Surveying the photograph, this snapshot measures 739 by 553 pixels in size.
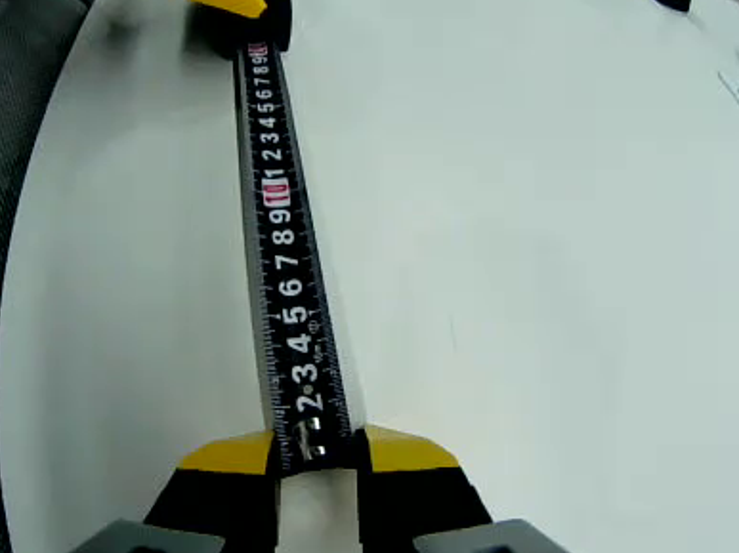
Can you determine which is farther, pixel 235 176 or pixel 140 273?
pixel 235 176

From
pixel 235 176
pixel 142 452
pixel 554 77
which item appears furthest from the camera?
pixel 554 77

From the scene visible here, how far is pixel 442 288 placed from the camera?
153 mm

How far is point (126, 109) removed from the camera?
17.7 centimetres

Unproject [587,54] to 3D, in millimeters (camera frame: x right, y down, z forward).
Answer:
(162, -150, 226)

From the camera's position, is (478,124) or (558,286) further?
(478,124)

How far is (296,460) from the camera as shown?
0.367 feet

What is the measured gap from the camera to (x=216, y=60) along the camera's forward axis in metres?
0.194

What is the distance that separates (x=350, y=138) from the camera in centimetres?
17.7

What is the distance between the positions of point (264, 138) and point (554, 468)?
0.581 feet

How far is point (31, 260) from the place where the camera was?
141 millimetres

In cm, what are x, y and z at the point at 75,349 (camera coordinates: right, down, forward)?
(-11.5, 3.3, 12.9)

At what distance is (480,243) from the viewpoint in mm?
162

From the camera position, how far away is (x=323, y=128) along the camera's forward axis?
0.178 m

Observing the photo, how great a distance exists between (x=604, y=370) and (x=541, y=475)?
1.96 inches

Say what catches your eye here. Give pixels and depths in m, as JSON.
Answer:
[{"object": "blade", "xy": [285, 267], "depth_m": 0.139}]

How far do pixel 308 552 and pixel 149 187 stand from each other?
16.3cm

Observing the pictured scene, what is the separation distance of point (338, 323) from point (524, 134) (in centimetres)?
13.3
